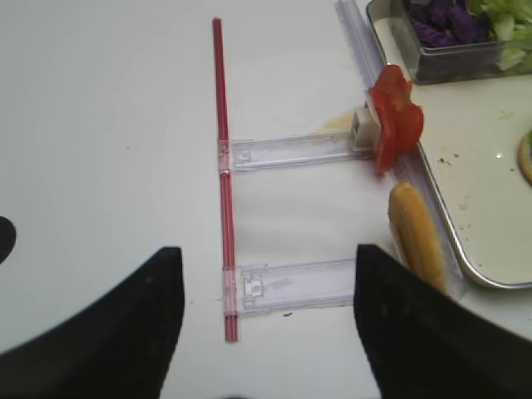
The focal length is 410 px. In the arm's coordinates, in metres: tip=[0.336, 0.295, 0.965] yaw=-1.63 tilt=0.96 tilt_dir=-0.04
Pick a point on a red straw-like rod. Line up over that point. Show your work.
Red straw-like rod: pixel (226, 187)
Spot straight below the gripper: (275, 379)
Gap right in the picture ≈ -0.044 m
Gap up in the picture ≈ 0.166 m
Picture right, in the arm's axes = (cos(yaw), sin(yaw)) = (cos(-1.63), sin(-1.63)) = (-0.059, -0.998)
Picture up, in the arm's axes = (-sin(yaw), cos(yaw)) = (0.998, -0.059)
Move = gap right · picture right + gap up · picture up = -0.044 · (-0.059, -0.998) + 0.166 · (0.998, -0.059) = (0.168, 0.034) m
Goal = tip + move = (0.336, 0.295) + (0.168, 0.034) = (0.504, 0.329) m
Length of the move = √(0.168² + 0.034²) = 0.171 m
Lined up already (within 0.02 m)? 0.171 ≥ 0.02, so no
